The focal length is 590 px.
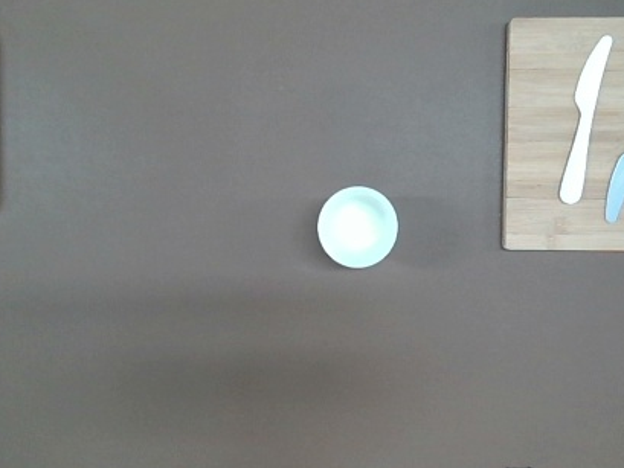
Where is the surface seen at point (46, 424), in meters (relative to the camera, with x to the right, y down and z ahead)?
(-0.307, 0.222, 0.703)

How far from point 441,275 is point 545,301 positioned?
0.386 feet

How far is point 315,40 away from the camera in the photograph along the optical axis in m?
0.64

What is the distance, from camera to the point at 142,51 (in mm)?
662

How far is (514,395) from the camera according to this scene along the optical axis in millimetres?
633

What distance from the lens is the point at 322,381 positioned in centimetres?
65.9

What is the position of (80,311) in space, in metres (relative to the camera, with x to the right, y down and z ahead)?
(-0.261, 0.089, 0.689)

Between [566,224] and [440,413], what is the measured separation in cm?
25.1

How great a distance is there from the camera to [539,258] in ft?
2.04

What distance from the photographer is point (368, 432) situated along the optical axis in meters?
0.66

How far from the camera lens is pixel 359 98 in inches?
25.06

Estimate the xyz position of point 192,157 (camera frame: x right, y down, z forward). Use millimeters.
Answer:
(-128, -82, 663)

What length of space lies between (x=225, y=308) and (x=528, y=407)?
35.8cm

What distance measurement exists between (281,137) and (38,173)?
27.3cm

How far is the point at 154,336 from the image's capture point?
2.231ft

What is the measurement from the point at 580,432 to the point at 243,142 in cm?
49.4

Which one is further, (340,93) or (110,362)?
(110,362)

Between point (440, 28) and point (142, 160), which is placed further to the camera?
point (142, 160)

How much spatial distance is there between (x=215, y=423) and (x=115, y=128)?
1.137 feet

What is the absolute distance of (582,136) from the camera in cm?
59.5
